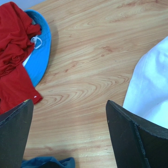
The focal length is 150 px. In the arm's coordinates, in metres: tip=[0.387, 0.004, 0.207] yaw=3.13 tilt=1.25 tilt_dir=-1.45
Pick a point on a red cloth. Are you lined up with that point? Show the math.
Red cloth: pixel (6, 66)
Spot straight below the gripper: (104, 124)
Gap right in the image ≈ -0.219 m
Gap up in the image ≈ 0.139 m
Image right, in the arm's axes = (cos(yaw), sin(yaw)) = (cos(3.13), sin(3.13)) = (-1.000, 0.012)
Image up, in the arm's axes = (-sin(yaw), cos(yaw)) = (-0.012, -1.000)
Move = gap right * image right + gap up * image up = -0.219 * (-1.000, 0.012) + 0.139 * (-0.012, -1.000) = (0.217, -0.142) m
Goal = tip + move = (0.387, 0.004) + (0.217, -0.142) = (0.604, -0.138) m
Length of the move = sqrt(0.217^2 + (-0.142)^2) = 0.259 m
Lined up (within 0.02 m)? 0.259 >= 0.02, so no
